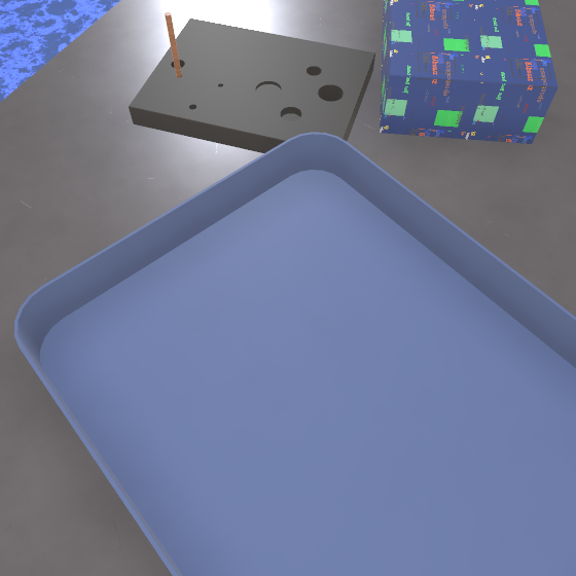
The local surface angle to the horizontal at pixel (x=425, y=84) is 90 deg.
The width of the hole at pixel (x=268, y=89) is 24 millimetres.
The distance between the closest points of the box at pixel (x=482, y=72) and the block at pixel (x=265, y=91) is 8 millimetres.
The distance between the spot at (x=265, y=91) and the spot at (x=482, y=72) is 190 millimetres.
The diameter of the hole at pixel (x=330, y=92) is 23 millimetres.
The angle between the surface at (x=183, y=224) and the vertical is 0 deg.
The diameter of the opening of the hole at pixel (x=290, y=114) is 19 millimetres.
